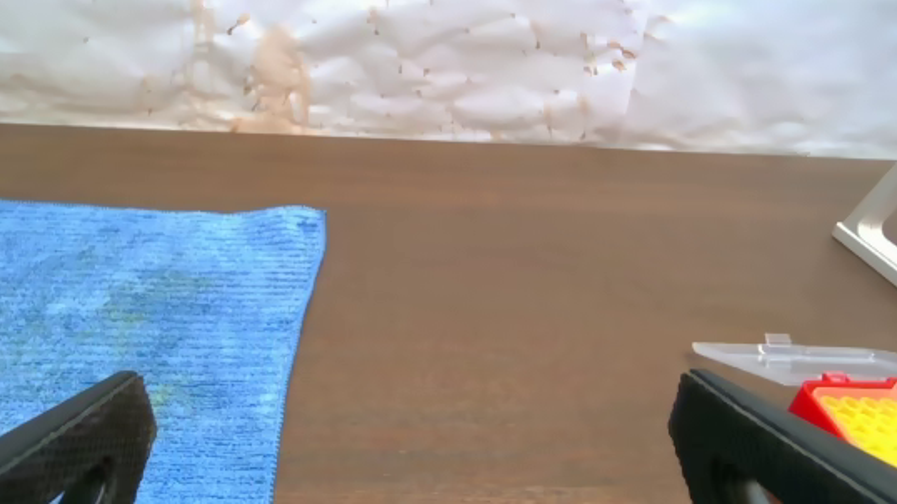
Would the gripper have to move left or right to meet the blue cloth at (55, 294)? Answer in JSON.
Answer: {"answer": "left"}
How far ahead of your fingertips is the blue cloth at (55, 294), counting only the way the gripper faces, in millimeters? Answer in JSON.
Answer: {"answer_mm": 209}
